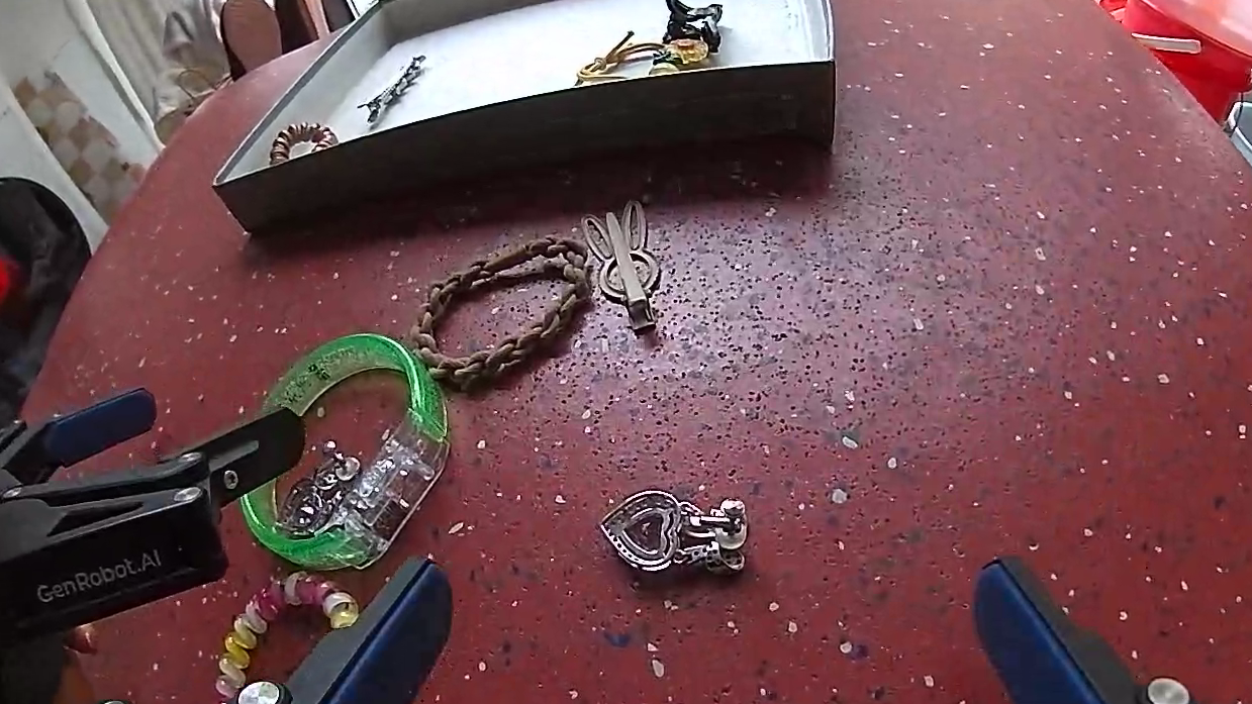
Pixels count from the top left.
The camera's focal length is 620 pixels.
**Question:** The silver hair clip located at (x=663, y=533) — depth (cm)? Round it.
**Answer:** Approximately 14 cm.

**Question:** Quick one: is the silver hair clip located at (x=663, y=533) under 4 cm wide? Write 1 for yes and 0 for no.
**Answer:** 1

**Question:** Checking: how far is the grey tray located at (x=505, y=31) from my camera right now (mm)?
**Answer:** Approximately 312 mm.

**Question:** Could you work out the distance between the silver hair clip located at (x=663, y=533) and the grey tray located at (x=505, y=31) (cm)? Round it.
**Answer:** Approximately 32 cm.

